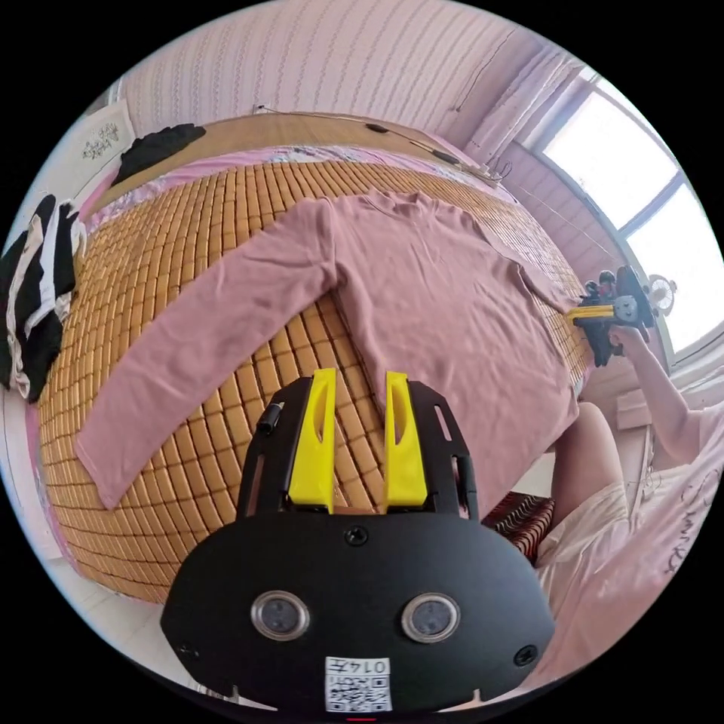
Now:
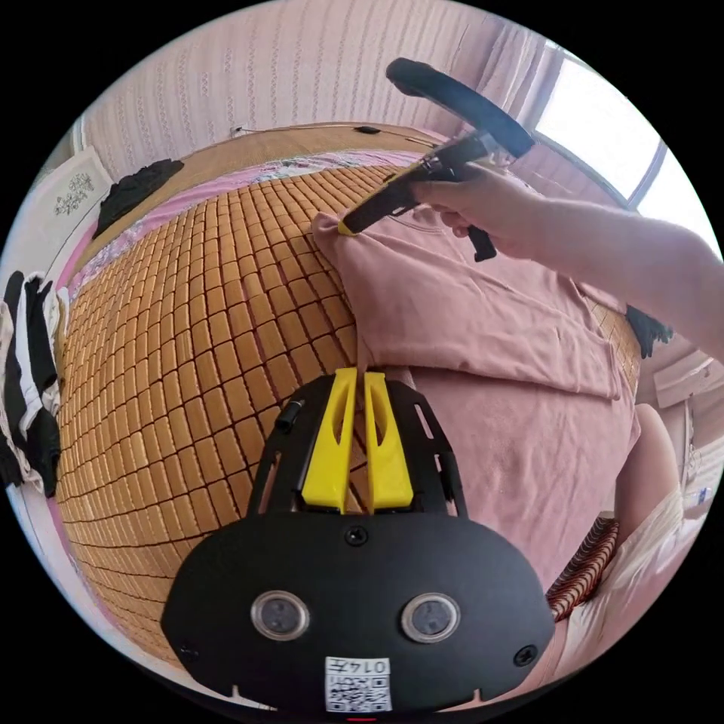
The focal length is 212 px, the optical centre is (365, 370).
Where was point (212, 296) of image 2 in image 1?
[227, 239]
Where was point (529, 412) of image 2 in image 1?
[440, 347]
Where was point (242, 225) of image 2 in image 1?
[254, 196]
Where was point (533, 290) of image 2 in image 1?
[473, 275]
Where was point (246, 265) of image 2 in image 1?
[254, 223]
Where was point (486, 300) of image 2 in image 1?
[421, 271]
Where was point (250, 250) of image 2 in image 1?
[259, 214]
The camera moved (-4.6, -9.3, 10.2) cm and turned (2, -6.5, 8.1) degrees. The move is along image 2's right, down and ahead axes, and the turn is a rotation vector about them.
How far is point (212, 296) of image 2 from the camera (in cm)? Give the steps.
Same point in image 1: (227, 239)
Lens distortion: too large to triangulate
Depth ≈ 21.8 cm
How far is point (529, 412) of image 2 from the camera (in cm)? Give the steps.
Same point in image 1: (440, 347)
Lens distortion: too large to triangulate
Depth ≈ 20.5 cm
